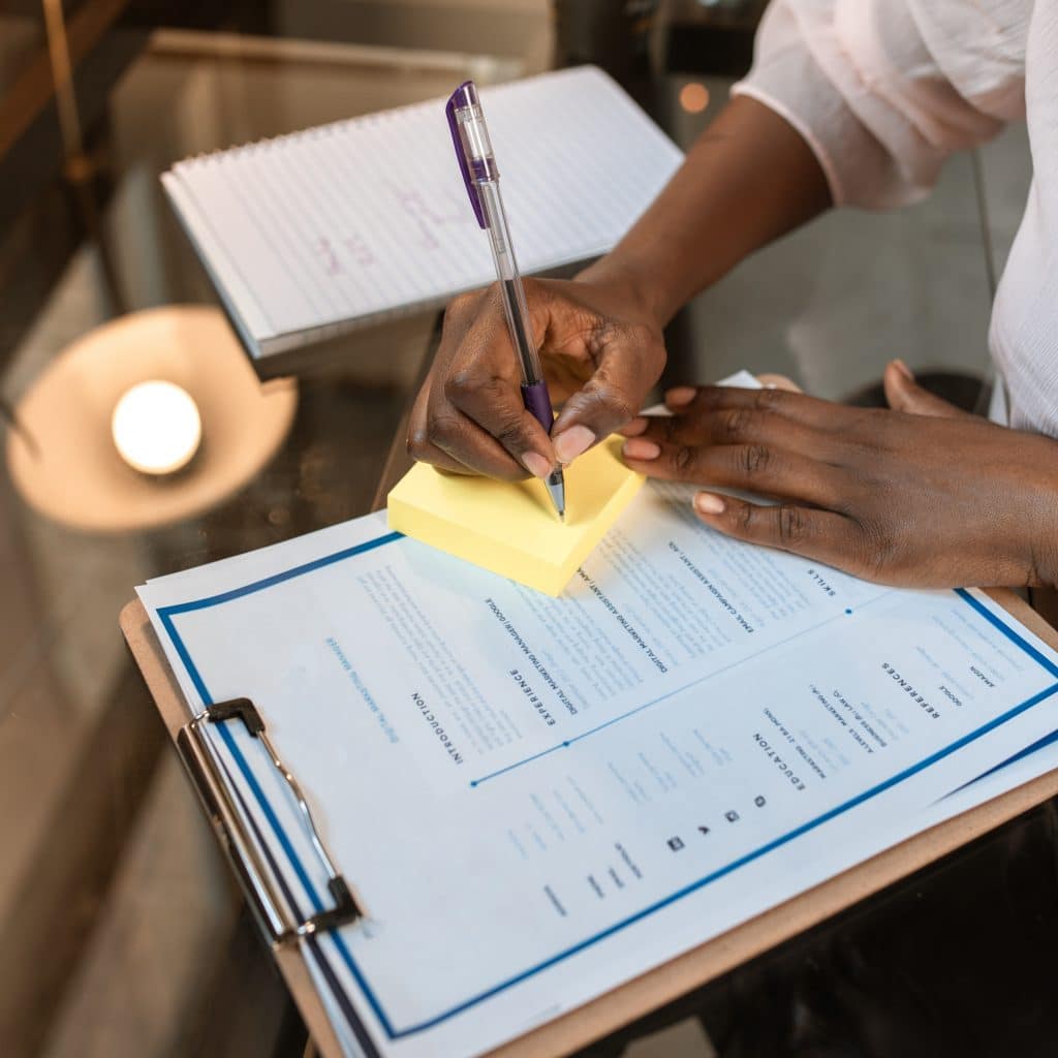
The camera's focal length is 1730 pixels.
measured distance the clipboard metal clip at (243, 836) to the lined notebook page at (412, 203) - 35.8 cm
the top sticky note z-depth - 62.1 cm
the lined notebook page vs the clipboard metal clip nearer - The clipboard metal clip
